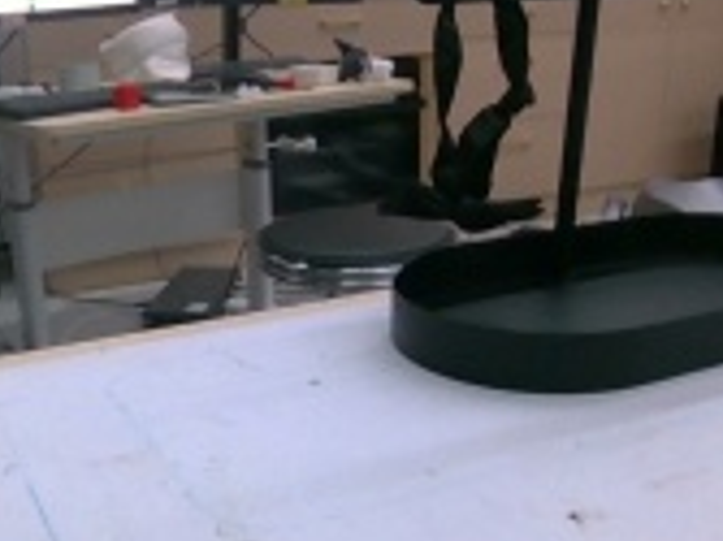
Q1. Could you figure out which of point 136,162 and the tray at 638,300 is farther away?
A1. point 136,162

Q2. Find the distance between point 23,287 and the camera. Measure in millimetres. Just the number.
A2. 1851

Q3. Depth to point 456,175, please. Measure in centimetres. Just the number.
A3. 49.6

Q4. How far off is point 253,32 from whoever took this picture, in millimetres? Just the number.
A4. 2745

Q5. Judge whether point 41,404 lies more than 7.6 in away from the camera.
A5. Yep

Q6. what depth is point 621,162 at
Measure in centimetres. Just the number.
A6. 354.6

